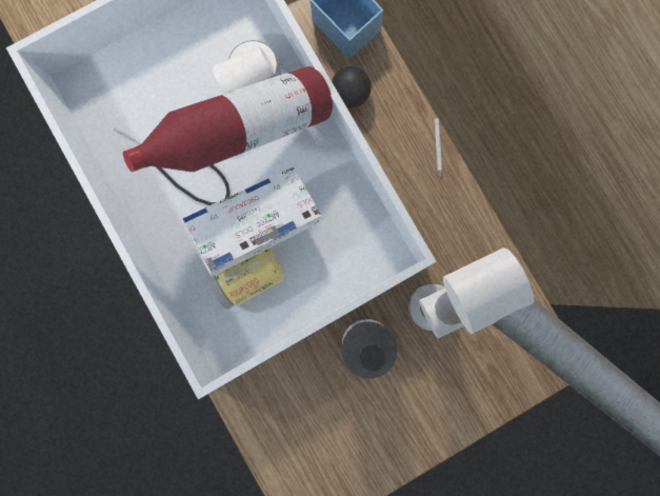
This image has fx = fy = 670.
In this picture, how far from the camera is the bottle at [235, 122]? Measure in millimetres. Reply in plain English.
Its depth is about 925 millimeters.
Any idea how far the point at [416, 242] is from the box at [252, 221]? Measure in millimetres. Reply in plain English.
~247 millimeters
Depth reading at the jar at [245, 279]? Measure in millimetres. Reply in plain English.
Somewhere near 1031 millimeters.
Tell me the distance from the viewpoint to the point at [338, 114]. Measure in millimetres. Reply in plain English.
Depth: 1039 millimeters.
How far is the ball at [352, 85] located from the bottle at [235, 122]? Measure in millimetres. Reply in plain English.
Best guess: 232 millimeters.
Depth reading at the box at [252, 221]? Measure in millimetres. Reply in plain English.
Around 1007 millimeters.
